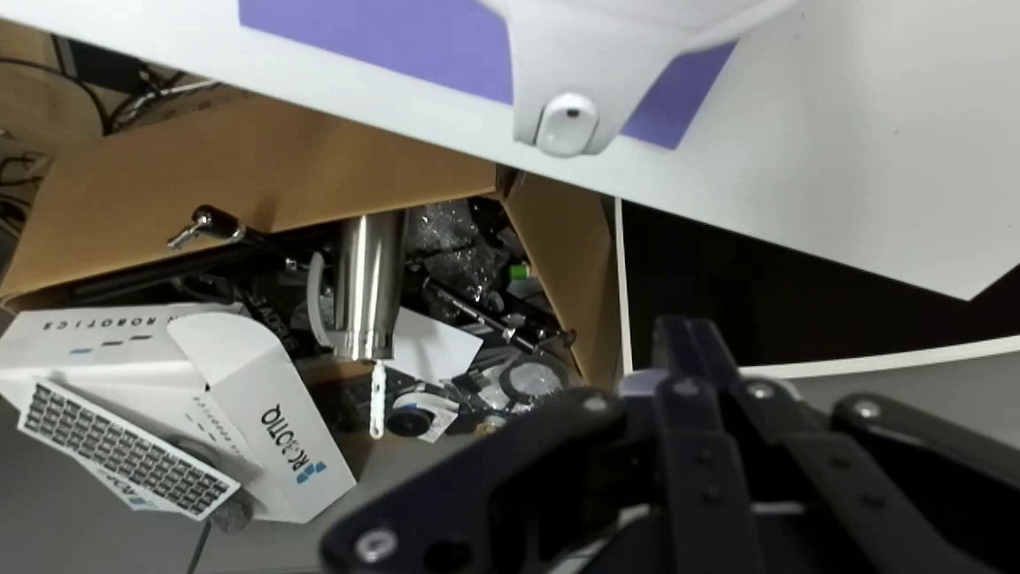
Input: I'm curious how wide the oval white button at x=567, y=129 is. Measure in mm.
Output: I'd say 18 millimeters.
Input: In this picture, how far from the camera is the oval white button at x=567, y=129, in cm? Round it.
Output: Estimated at 20 centimeters.
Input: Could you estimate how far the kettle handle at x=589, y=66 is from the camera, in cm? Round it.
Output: I'd say 18 centimeters.
